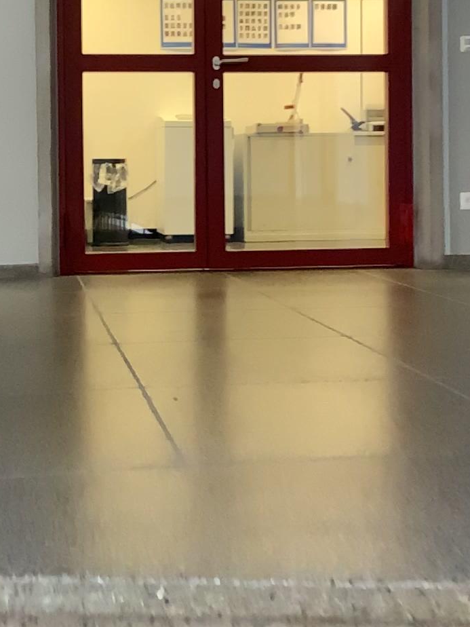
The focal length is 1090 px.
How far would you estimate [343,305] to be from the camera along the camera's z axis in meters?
4.06

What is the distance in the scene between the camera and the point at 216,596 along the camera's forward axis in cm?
151

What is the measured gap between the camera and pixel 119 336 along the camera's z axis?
10.8 ft

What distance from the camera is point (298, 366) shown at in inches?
112

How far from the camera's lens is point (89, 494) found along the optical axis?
1.79 m

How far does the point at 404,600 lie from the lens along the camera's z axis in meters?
1.50

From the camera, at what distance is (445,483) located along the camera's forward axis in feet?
6.06

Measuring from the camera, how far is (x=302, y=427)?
2.21 metres

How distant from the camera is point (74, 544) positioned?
1.59 m
